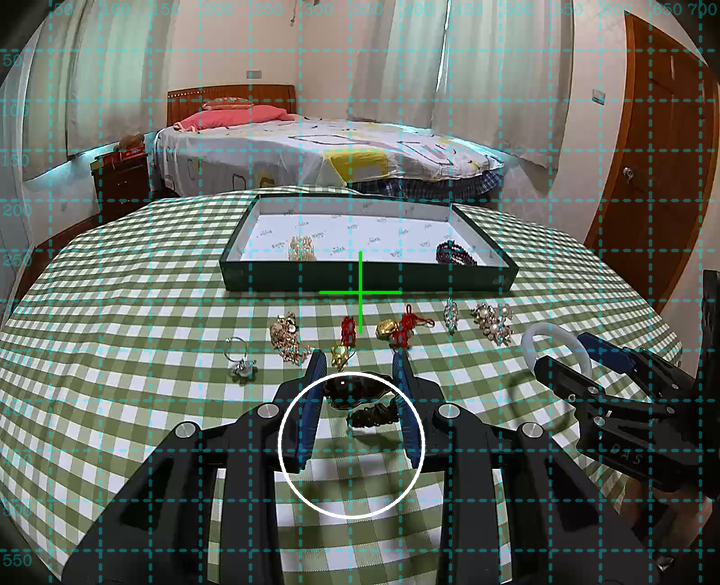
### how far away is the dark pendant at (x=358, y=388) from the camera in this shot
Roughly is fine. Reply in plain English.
I'd estimate 113 millimeters.

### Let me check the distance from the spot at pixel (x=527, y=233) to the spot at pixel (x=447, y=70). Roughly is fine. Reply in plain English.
Straight line: 1628 millimeters.

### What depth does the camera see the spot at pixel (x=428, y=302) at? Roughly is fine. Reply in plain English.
It's 282 millimeters away.

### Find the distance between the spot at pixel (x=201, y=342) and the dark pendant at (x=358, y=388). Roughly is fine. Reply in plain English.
Estimated: 162 millimeters.

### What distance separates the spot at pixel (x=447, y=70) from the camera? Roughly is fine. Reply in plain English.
Somewhere near 1375 millimeters.

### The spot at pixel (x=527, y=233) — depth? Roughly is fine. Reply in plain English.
I'd estimate 521 millimeters.

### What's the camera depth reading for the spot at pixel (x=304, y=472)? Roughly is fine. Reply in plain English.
Roughly 136 millimeters from the viewpoint.

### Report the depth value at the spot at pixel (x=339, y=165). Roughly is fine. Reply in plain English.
611 millimeters.

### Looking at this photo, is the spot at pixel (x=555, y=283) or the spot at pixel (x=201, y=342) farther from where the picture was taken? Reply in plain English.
The spot at pixel (x=555, y=283) is further.

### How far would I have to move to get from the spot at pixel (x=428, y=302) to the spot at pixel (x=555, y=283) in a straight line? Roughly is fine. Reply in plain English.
It comes to 243 millimeters.

